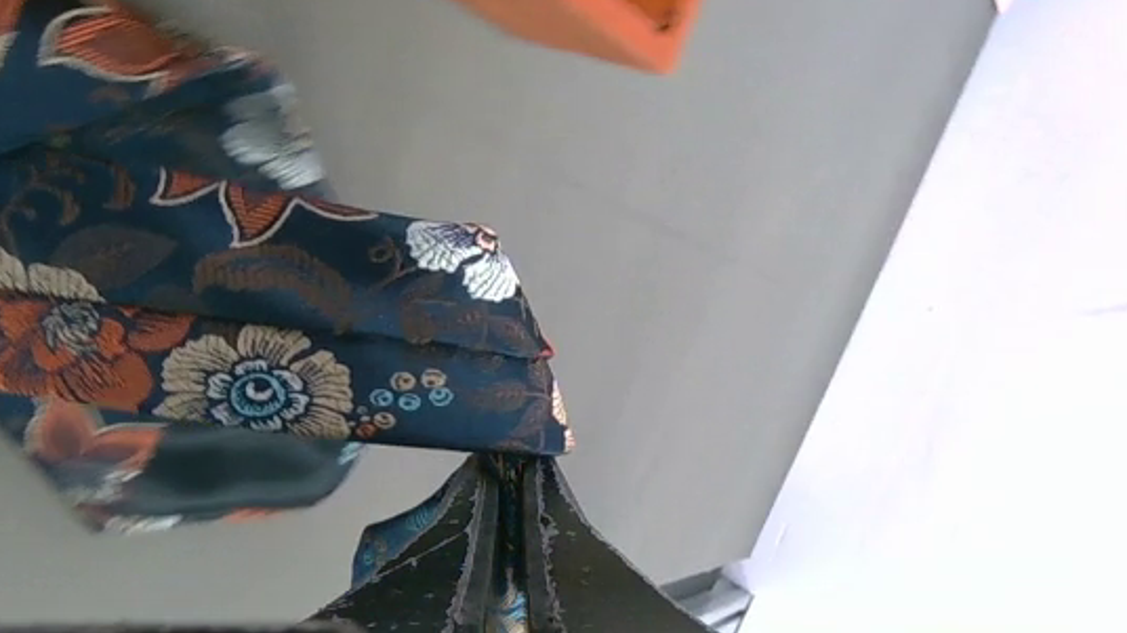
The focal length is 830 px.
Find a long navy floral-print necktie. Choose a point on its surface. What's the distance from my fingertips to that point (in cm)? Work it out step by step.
Where the fingertips would meet: at (513, 474), depth ≈ 14.9 cm
Long navy floral-print necktie: at (110, 244), depth ≈ 11.7 cm
Ahead = object depth − fingertip depth = 11.7 − 14.9 = -3.2 cm
Right of the fingertips ≈ -5.7 cm
Down from the fingertips ≈ -3.7 cm
Total distance = √(ahead² + right² + down²) = √((-3.2)² + (-5.7)² + (-3.7)²) = 7.5 cm
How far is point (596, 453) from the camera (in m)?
0.345
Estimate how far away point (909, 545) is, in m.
0.567
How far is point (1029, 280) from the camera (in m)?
0.533
